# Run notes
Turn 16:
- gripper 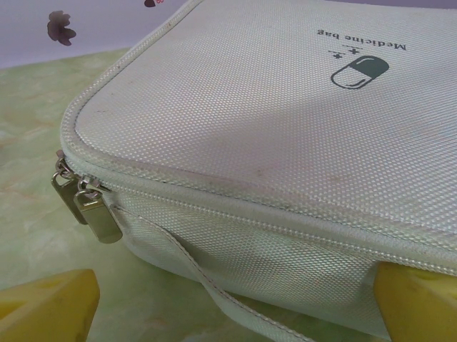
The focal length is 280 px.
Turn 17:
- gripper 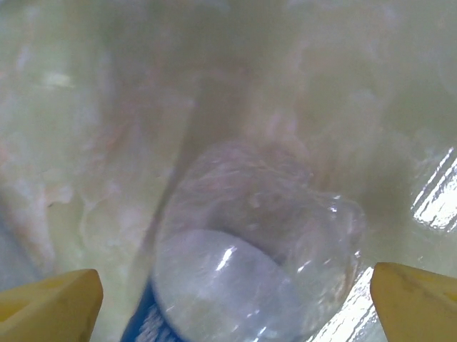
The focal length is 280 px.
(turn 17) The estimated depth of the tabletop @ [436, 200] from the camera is 10 centimeters.
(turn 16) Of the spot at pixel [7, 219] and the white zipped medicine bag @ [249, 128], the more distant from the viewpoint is the spot at pixel [7, 219].
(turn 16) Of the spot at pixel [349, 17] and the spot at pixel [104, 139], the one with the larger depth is the spot at pixel [349, 17].
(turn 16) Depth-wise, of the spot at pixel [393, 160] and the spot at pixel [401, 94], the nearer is the spot at pixel [393, 160].
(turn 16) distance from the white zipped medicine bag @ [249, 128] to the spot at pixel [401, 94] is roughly 8 centimeters
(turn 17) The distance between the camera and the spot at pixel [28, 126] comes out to 16 centimeters.
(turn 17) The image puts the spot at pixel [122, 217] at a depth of 15 centimeters.
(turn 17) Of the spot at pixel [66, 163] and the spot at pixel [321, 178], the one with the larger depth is the spot at pixel [66, 163].
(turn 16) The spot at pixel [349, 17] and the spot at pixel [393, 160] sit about 14 centimeters from each other.
